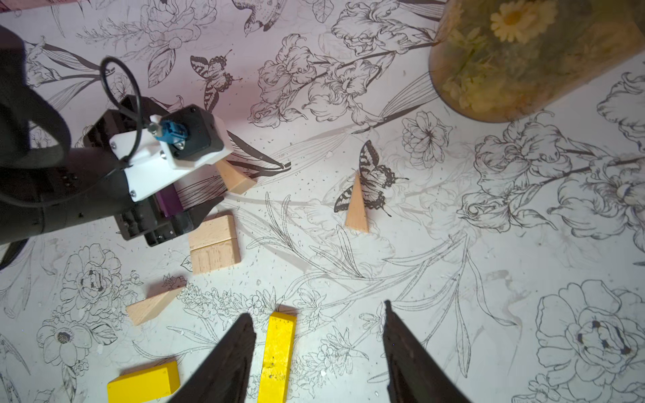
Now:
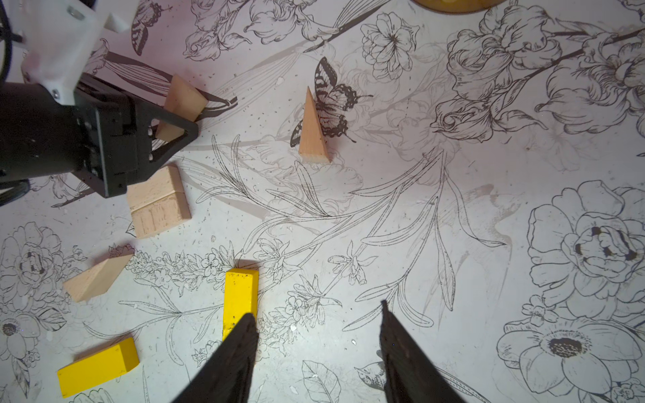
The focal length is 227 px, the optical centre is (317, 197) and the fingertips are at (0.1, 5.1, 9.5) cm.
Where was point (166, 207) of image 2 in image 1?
[222, 251]
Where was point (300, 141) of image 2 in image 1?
[345, 209]
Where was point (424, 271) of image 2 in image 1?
[444, 339]
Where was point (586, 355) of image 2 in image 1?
out of view
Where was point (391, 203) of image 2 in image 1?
[418, 274]
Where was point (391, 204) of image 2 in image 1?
[419, 275]
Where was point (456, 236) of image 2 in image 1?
[474, 312]
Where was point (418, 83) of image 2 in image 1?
[448, 174]
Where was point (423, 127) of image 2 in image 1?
[450, 212]
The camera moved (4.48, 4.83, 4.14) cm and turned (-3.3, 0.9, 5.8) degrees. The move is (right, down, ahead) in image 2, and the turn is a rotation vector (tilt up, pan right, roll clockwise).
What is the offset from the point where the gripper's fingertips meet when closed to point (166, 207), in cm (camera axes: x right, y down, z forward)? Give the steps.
Match in image 1: (222, 251)
Lens distortion: small
Without the rotation = (222, 251) rotated by (3.3, -0.9, -5.8) degrees = (224, 247)
Parallax in x = 224 − 166 = 58 px
Pixels from centre = 224 − 317 = -93 px
Depth = (focal length × move right − pixels from centre × move ahead) / parallax = (227 × 4.48 − (-93) × 4.14) / 58 = (1016.96 − (-385.02)) / 58 = 1401.98 / 58 = 24.2 cm
Right of the camera = (x − centre x) × depth / focal length = (166 − 317) × 24.2 / 227 = -16.1 cm
Down from the camera = (y − centre y) × depth / focal length = (207 − 197) × 24.2 / 227 = 1.1 cm
From the fingertips = (right, down, depth) − fingertips = (-16.1, 1.1, 24.2) − (0.1, 5.1, 9.5) = (-16.2, -4.0, 14.7) cm
If I closed now, would that point be between the fingertips? no
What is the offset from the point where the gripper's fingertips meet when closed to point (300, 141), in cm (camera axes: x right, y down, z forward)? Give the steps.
Match in image 1: (345, 209)
Lens distortion: small, but non-square pixels can throw off triangulation
Depth ≈ 23.6 cm
Right of the camera ≈ -1.9 cm
Down from the camera ≈ -5.5 cm
From the fingertips = (right, down, depth) − fingertips = (-1.9, -5.5, 23.6) − (0.1, 5.1, 9.5) = (-2.0, -10.6, 14.1) cm
If I closed now, would that point be between the fingertips? no
